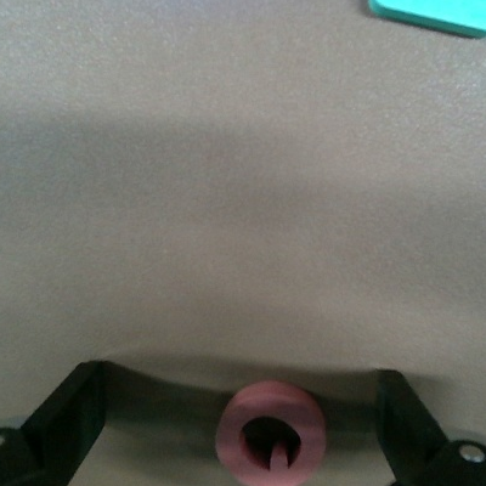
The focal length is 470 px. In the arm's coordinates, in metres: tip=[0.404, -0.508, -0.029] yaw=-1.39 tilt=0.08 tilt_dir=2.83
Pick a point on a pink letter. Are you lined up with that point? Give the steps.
Pink letter: pixel (271, 444)
Where the gripper would land: (242, 389)
Offset right in the image: about 0.011 m
Offset up in the image: about -0.005 m
Image right, in the arm's axes = (cos(yaw), sin(yaw)) = (cos(-1.39), sin(-1.39)) = (0.180, -0.984)
Image up, in the arm's axes = (-sin(yaw), cos(yaw)) = (0.984, 0.180)
Move = offset right * image right + offset up * image up = 0.011 * (0.180, -0.984) + (-0.005) * (0.984, 0.180) = (-0.003, -0.012) m
New position = tip + move = (0.404, -0.508) + (-0.003, -0.012) = (0.401, -0.520) m
Length of the move = sqrt((-0.003)^2 + (-0.012)^2) = 0.012 m
Lined up (within 0.02 m)? 0.012 < 0.02, so yes
